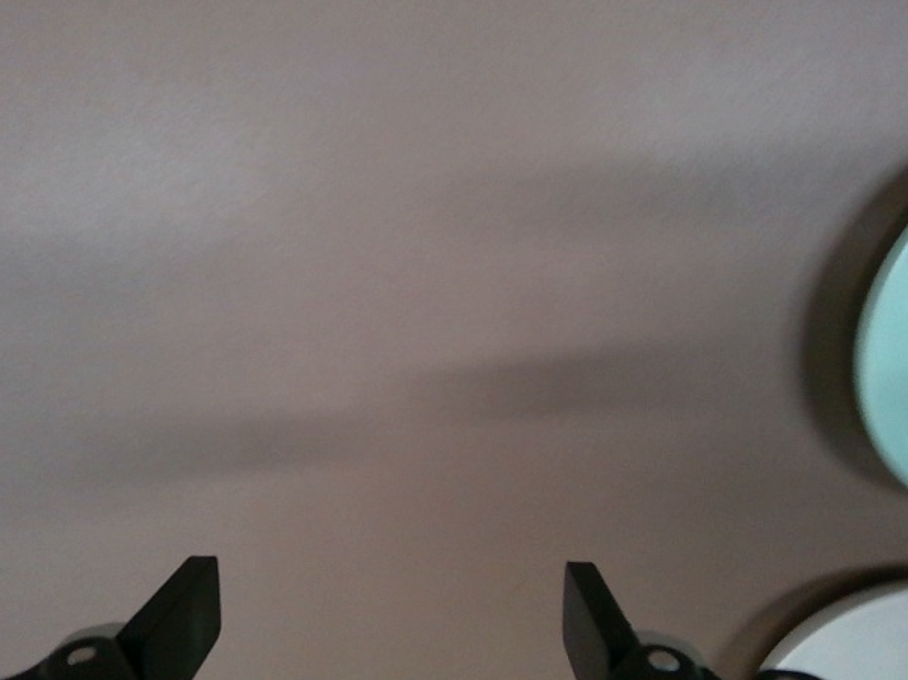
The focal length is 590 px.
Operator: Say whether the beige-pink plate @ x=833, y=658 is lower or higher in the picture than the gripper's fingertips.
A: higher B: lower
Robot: B
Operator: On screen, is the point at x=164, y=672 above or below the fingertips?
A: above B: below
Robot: B
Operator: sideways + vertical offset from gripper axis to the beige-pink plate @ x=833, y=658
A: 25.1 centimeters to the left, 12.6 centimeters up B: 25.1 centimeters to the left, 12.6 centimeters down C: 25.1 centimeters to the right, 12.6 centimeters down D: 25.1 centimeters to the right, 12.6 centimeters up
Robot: C
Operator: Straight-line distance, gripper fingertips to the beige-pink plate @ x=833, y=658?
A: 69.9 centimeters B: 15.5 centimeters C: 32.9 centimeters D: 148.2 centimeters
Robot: C
